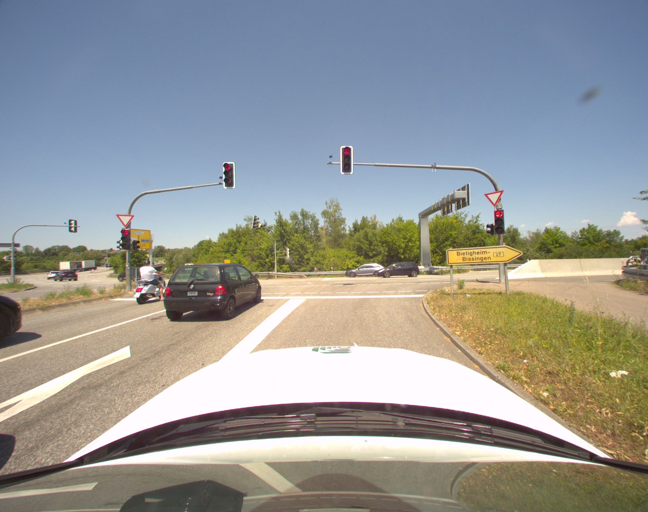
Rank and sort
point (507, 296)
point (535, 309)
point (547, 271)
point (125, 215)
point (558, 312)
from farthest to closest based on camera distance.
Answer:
point (547, 271), point (125, 215), point (507, 296), point (535, 309), point (558, 312)

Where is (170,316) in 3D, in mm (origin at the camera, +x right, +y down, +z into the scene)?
(-3895, 1516, 5975)

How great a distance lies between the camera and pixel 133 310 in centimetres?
763

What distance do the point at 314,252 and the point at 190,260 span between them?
51.1 metres

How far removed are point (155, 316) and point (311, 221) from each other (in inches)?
1466

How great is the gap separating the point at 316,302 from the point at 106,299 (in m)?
8.90

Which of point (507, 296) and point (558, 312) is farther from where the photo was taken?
point (507, 296)

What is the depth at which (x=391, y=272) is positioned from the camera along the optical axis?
22.7m

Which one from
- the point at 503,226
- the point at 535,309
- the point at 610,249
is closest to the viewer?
the point at 535,309

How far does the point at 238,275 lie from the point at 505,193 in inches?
488

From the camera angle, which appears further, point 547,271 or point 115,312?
point 547,271

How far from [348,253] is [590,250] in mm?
81407

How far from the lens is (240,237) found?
51.2 m

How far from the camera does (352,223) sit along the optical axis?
126 feet

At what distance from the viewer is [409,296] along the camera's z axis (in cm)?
893

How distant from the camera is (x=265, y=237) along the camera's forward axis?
41214 millimetres

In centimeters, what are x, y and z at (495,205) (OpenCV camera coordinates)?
(814, -238, 1181)

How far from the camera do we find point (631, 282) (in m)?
7.68

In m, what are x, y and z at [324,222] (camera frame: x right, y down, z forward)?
(-0.71, -5.74, 44.02)

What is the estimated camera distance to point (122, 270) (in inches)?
2319

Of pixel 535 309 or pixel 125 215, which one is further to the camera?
pixel 125 215

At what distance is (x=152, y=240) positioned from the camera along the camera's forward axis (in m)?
45.2

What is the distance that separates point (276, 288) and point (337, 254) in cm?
2454
